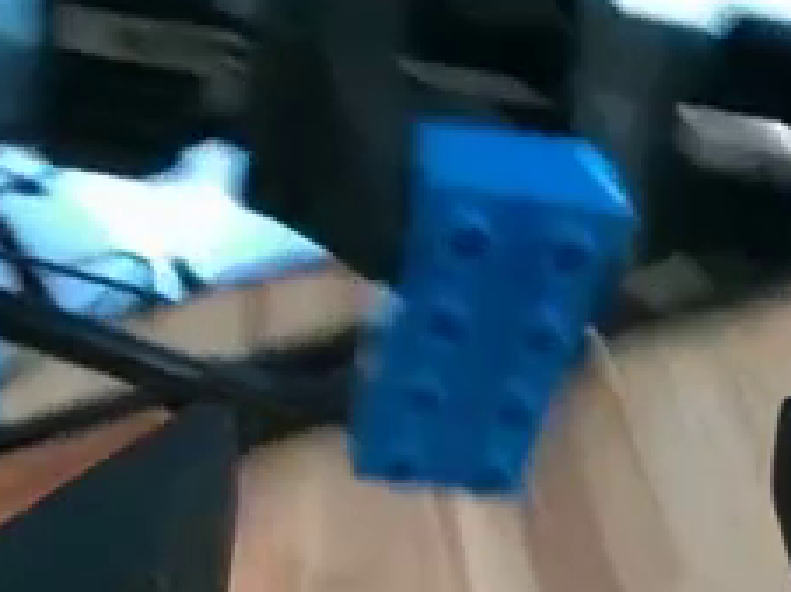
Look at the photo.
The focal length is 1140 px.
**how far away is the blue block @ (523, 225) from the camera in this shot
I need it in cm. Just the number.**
17.5

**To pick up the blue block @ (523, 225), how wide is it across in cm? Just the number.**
3.1

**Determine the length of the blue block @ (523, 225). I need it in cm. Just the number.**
6.2

